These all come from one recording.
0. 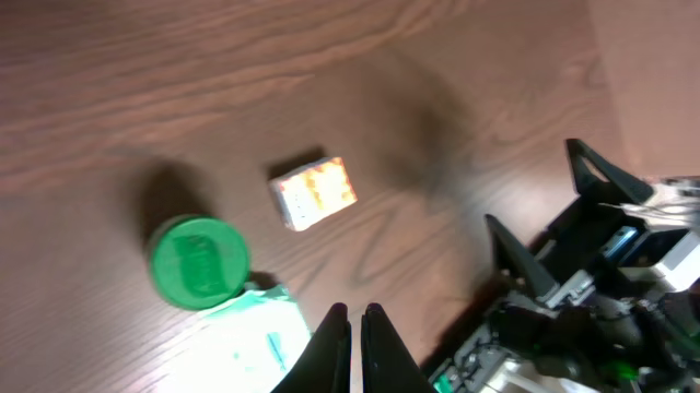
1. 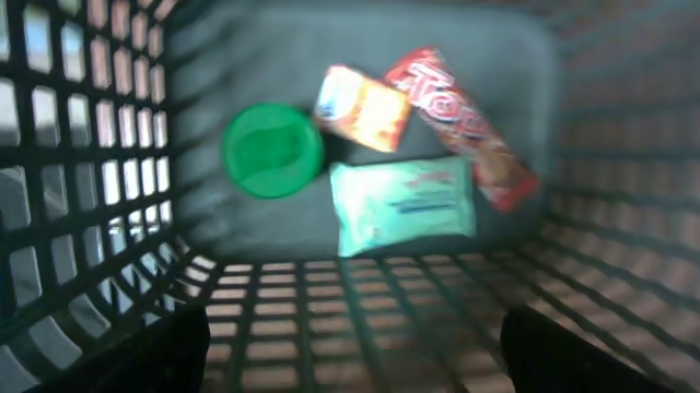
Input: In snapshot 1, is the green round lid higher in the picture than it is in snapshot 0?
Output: yes
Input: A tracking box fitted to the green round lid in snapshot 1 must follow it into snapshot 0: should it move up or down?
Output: down
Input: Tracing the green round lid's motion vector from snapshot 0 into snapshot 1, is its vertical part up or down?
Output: up
